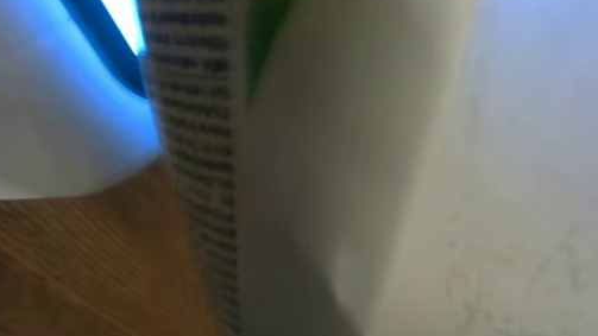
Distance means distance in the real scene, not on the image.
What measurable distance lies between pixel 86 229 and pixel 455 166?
0.204 metres

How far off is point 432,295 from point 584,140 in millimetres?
213

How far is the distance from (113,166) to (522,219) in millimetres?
244

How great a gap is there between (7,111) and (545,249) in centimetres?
30.8

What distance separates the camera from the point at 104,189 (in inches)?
5.83

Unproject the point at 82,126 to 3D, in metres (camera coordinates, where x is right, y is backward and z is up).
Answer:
(-0.076, -0.133, 0.015)

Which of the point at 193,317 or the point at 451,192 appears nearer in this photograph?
the point at 193,317

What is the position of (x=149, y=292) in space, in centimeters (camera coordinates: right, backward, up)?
(-6.8, -17.2, -5.7)

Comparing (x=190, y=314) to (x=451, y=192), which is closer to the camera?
(x=190, y=314)

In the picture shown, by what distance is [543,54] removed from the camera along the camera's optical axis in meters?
0.176

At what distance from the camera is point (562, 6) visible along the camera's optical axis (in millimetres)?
160

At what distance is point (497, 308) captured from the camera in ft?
1.121

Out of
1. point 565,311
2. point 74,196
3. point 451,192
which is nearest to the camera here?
point 74,196

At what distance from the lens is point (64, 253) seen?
135 mm

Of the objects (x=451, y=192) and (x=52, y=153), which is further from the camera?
(x=451, y=192)

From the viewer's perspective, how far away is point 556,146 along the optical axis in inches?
8.17

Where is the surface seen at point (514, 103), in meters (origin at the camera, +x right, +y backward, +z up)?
(0.109, -0.198, 0.032)

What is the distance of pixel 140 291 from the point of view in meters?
0.168

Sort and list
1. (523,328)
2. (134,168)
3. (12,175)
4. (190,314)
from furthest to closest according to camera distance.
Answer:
(523,328), (190,314), (134,168), (12,175)

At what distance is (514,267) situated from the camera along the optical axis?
0.292 metres

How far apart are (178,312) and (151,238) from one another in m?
0.046

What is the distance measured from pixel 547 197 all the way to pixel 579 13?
4.53 inches

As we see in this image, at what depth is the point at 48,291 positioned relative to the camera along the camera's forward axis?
13.0 cm
